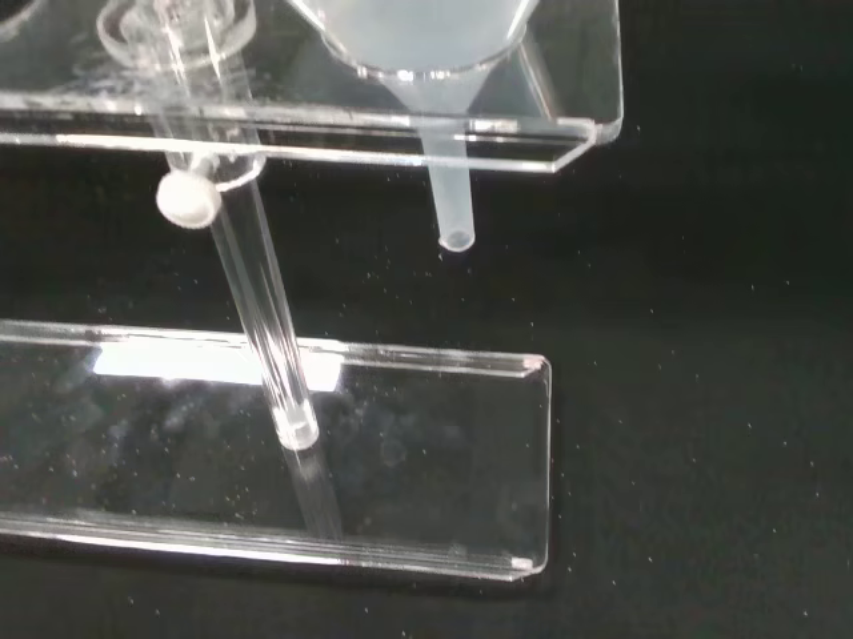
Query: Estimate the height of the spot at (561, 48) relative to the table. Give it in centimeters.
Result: The spot at (561, 48) is 18.5 centimetres above the table.
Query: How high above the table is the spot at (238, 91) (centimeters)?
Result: The spot at (238, 91) is 18.2 centimetres above the table.
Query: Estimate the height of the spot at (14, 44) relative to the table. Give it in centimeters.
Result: Relative to the table, the height of the spot at (14, 44) is 18.2 centimetres.
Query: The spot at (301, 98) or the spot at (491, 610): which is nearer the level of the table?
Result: The one that's lower is the spot at (491, 610).
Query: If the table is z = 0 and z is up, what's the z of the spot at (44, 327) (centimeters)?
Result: Relative to the table, the height of the spot at (44, 327) is 0.0 centimetres.
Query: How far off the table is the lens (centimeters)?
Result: The camera is 27.9 centimetres above the table.
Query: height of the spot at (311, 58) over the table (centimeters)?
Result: The spot at (311, 58) is 18.3 centimetres above the table.
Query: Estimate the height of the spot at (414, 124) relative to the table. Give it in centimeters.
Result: Measured up from the table, the spot at (414, 124) is at 18.2 centimetres.
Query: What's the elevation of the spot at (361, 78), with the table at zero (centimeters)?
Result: The spot at (361, 78) is 18.3 centimetres above the table.
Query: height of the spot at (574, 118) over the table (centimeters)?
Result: Relative to the table, the height of the spot at (574, 118) is 18.5 centimetres.
